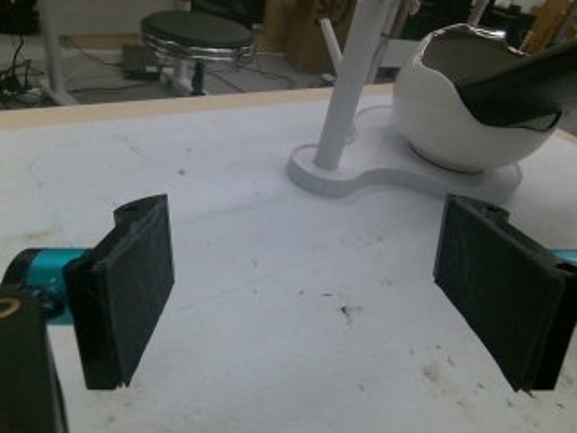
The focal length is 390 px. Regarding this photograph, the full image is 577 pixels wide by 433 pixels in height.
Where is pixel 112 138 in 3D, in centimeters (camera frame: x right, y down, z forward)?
(-14.0, -6.2, 30.4)

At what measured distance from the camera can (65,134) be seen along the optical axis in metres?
0.294

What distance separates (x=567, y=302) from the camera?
70 millimetres

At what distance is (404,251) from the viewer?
270mm

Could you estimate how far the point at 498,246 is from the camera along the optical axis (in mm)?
86

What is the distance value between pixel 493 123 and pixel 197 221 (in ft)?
0.758

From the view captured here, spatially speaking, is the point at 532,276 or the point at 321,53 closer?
the point at 532,276

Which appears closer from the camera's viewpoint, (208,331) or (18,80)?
(208,331)

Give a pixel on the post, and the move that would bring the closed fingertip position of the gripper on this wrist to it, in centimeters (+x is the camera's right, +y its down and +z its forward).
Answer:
(352, 82), offset (3.9, -10.0, 15.8)

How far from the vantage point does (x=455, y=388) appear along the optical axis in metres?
0.192

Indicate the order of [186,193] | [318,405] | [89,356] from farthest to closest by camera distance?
[186,193] → [318,405] → [89,356]

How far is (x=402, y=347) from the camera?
0.674 feet

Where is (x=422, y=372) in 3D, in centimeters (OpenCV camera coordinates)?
(6.6, 7.7, 19.5)

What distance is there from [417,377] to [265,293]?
86 mm

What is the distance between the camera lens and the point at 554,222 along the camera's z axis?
1.147 feet

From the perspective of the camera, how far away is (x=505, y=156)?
0.322 metres

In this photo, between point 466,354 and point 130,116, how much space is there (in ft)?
1.020

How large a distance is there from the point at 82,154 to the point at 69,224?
79mm
